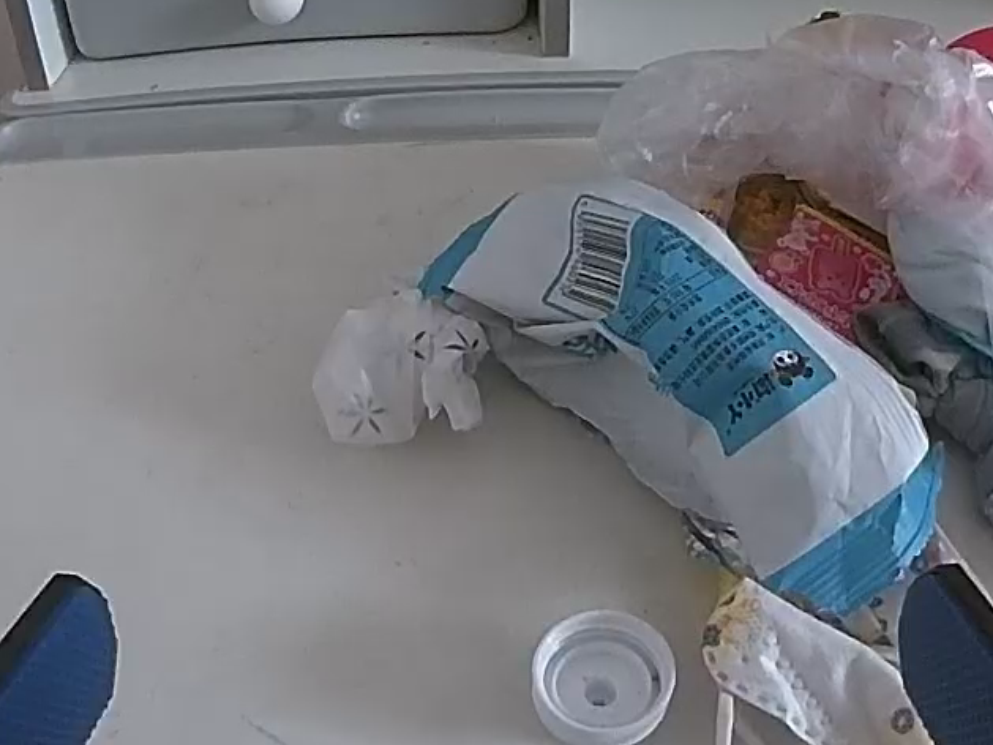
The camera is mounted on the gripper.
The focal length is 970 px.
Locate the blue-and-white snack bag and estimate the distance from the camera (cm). (708,389), 21.8 centimeters
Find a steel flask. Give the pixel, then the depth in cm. Not in the image
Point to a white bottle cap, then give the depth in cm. (605,682), 20.7 centimeters
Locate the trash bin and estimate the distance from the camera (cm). No trash bin in this image
